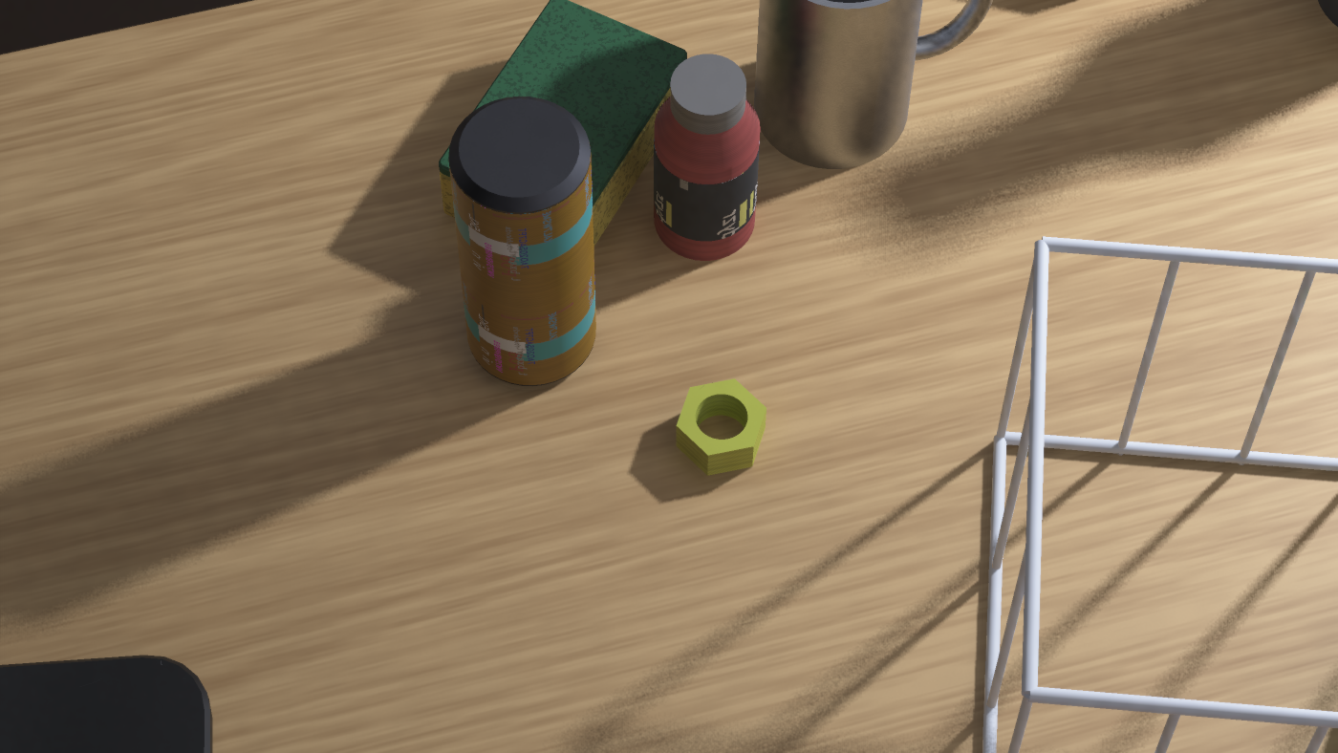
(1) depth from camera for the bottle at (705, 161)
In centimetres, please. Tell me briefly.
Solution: Depth: 113.8 centimeters.
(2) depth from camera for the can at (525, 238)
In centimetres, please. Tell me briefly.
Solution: Depth: 106.8 centimeters.
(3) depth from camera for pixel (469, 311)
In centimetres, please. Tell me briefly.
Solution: Depth: 113.8 centimeters.
